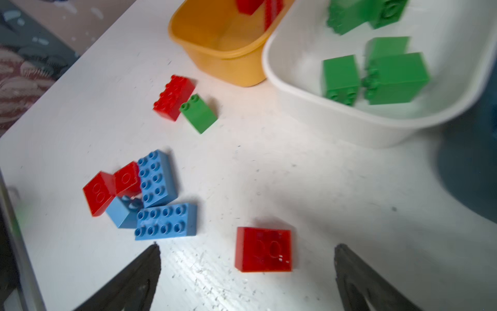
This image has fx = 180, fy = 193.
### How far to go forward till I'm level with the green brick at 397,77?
about 11.2 centimeters

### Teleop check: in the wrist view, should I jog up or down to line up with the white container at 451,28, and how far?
11.6 centimeters up

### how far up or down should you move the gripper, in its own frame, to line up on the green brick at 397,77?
7.3 centimeters up

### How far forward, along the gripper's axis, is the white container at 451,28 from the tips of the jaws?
about 17.0 centimeters

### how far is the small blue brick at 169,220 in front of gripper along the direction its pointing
about 7.6 centimeters

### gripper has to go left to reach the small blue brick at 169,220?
yes

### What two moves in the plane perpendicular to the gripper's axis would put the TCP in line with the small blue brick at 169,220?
8.2 centimeters left / 5.8 centimeters down

